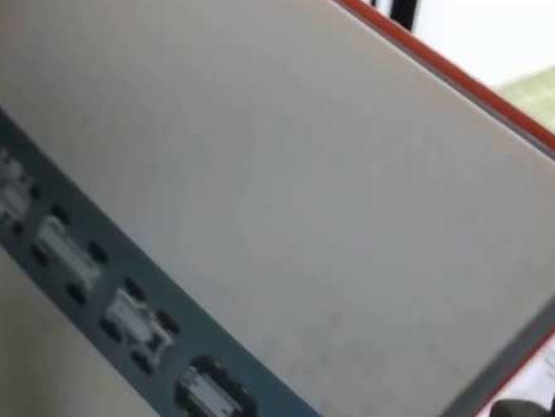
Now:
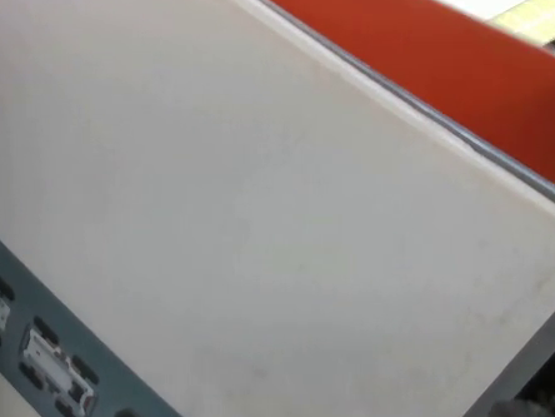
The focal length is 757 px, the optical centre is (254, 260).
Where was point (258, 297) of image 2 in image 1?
[330, 264]
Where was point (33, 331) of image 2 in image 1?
[120, 289]
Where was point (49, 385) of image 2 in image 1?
[128, 337]
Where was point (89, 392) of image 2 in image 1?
[167, 342]
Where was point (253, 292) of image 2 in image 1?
[326, 260]
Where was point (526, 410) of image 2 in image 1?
on the gripper
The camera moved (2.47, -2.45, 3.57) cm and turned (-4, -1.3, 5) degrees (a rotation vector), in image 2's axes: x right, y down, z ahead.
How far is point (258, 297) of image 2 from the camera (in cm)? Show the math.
Same point in image 1: (330, 264)
Lens distortion: small
Without the rotation = (330, 264) rotated by (4, 1.3, -5) degrees = (345, 204)
Shift in y = 204 − 297 = -93 px
Pixels from centre = 204 − 260 = -56 px
Depth = (focal length × move down − pixels from centre × move ahead) / shift = (757 × (-2.45) − (-56) × 3.57) / (-93) = (-1854.65 − (-199.92)) / (-93) = -1654.73 / (-93) = 17.8 cm
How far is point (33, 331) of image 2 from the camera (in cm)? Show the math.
Same point in image 1: (120, 289)
Lens distortion: small
Without the rotation = (120, 289) rotated by (4, 1.3, -5) degrees = (138, 247)
Shift in x = 138 − 33 = 105 px
Pixels from centre = 138 − 254 = -116 px
Depth = (focal length × move right − pixels from centre × move ahead) / shift = (757 × 2.47 − (-116) × 3.57) / 105 = (1869.79 − (-414.12)) / 105 = 2283.91 / 105 = 21.8 cm
